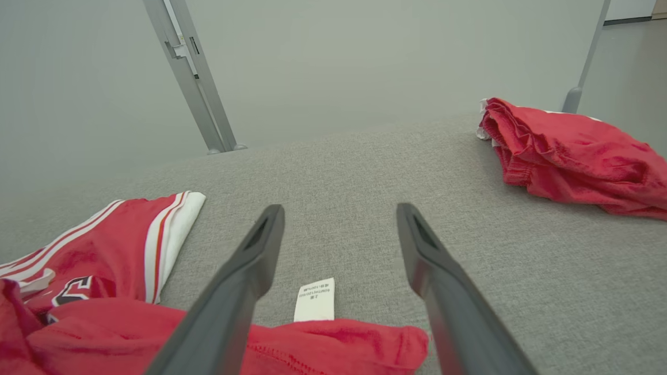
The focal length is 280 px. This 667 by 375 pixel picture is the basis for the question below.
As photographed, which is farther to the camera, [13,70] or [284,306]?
[13,70]

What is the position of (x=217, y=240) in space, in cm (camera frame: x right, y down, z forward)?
(-10.5, 4.8, 25.3)

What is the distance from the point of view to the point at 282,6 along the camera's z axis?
580 millimetres

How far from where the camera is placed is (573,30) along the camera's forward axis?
2.262 feet

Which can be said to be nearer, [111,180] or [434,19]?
[111,180]

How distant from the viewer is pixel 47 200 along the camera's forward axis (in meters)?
0.37

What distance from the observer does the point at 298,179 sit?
0.32m

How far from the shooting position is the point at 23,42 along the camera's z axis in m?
0.55

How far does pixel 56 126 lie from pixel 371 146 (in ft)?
2.58

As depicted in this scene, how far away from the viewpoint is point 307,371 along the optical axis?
133 mm

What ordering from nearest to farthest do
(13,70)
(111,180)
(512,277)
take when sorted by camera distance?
(512,277) < (111,180) < (13,70)

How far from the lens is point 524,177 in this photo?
242 millimetres

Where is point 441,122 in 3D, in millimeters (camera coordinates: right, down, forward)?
(156, -94, 414)

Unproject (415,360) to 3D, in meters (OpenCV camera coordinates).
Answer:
(0.042, 0.088, 0.143)

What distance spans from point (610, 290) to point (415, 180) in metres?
0.17

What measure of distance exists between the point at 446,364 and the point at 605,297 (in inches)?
7.37

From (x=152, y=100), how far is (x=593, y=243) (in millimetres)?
805

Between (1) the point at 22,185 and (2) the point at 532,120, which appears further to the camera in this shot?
(1) the point at 22,185

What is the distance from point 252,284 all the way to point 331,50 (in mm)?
653

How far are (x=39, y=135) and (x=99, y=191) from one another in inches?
20.72

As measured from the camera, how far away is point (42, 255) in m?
0.24

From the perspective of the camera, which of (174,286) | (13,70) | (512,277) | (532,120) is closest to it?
(512,277)

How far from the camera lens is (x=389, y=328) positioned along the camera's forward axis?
15.7 cm
